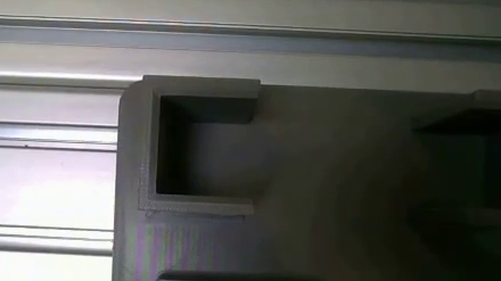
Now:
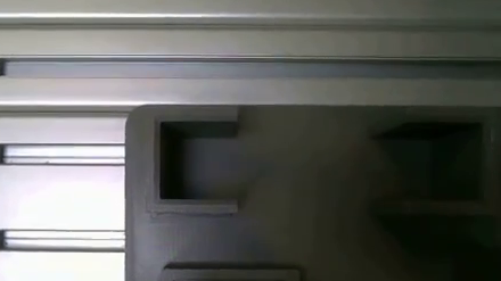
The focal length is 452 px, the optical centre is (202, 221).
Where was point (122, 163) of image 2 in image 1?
[114, 149]
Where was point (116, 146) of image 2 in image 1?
[108, 129]
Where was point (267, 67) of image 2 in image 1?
[292, 42]
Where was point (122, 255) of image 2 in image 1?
[109, 260]
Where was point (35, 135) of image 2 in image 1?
[12, 113]
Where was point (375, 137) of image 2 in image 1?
[419, 130]
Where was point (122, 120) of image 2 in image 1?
[115, 98]
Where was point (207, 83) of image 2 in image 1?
[220, 58]
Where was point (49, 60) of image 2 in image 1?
[32, 24]
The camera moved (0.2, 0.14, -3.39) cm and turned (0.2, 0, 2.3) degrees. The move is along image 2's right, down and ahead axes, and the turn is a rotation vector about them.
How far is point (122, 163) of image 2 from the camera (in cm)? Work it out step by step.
In image 1: (114, 149)
Lens distortion: small
Corrected for the turn = (114, 149) rotated by (-0.2, 0, -2.3) degrees = (111, 154)
Disparity in x = 111 - 122 = -11 px
Pixels from centre = 111 - 202 = -91 px
Depth = (focal length * move right - pixels from centre * move ahead) / disparity = (452 * 0.2 - (-91) * (-3.39)) / (-11) = (90.4 - 308.49) / (-11) = -218.09 / (-11) = 19.8 cm
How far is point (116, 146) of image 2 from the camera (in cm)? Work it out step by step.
In image 1: (108, 129)
Lens distortion: small
Corrected for the turn = (108, 129) rotated by (-0.2, 0, -2.3) degrees = (104, 134)
Disparity in x = 104 - 116 = -12 px
Pixels from centre = 104 - 202 = -98 px
Depth = (focal length * move right - pixels from centre * move ahead) / disparity = (452 * 0.2 - (-98) * (-3.39)) / (-12) = (90.4 - 332.22) / (-12) = -241.82 / (-12) = 20.2 cm
